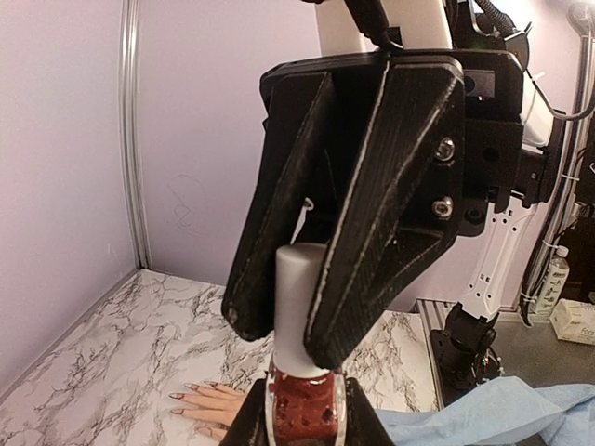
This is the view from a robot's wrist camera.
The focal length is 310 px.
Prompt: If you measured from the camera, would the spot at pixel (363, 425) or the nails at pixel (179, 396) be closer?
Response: the spot at pixel (363, 425)

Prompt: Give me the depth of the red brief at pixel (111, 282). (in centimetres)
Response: I don't see any red brief in this image.

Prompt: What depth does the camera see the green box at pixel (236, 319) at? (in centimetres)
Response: This photo doesn't show any green box.

